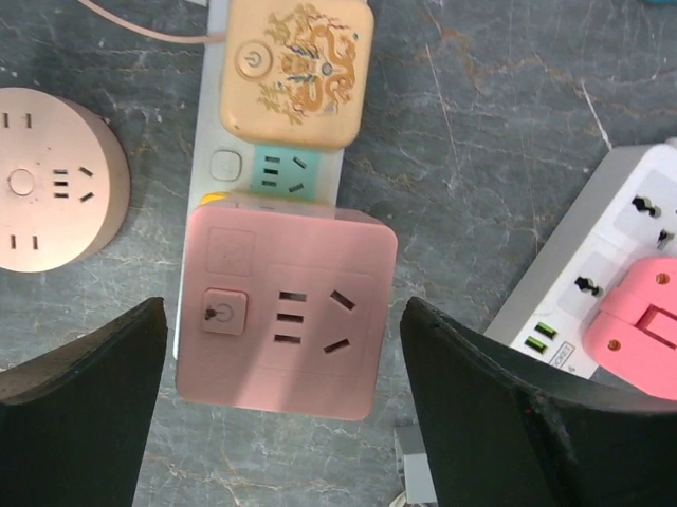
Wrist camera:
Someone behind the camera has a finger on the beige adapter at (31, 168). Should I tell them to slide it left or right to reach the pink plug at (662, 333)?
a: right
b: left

a

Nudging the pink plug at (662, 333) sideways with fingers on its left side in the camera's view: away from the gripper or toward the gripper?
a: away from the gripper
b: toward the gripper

a

